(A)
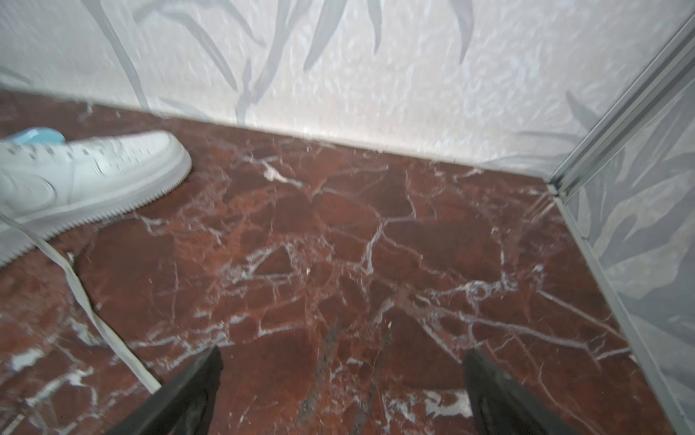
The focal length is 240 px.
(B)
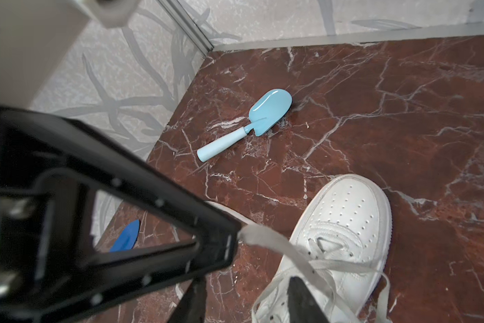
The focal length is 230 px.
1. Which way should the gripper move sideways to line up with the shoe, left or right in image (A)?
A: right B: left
B
